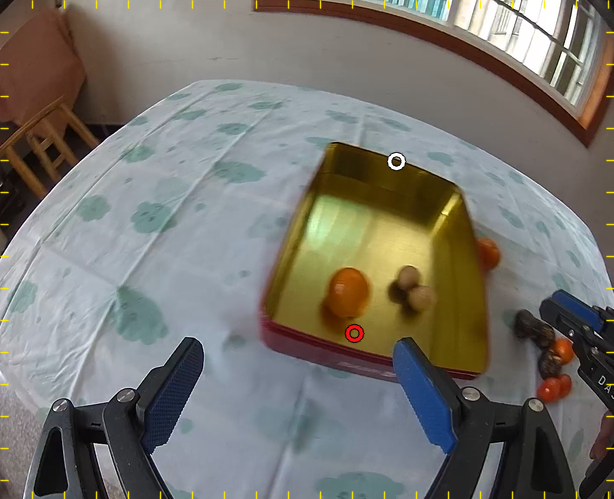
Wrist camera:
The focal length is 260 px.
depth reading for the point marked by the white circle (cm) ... 29
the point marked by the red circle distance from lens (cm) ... 20
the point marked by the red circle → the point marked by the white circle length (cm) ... 21
